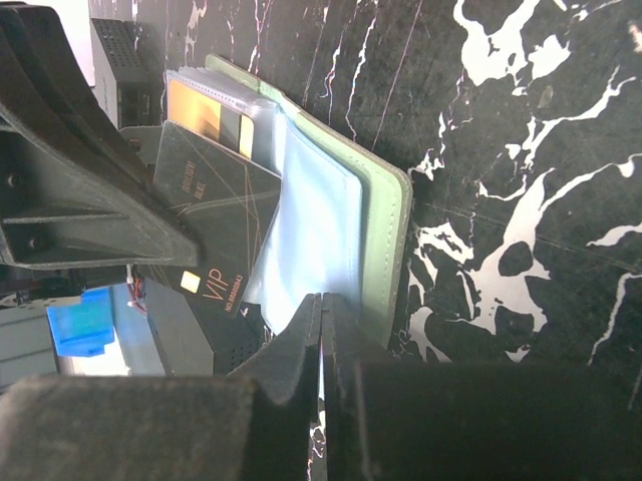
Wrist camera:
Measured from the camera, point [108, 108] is fifteen inches away.
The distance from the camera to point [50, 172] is seven inches.
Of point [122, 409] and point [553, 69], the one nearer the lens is point [122, 409].
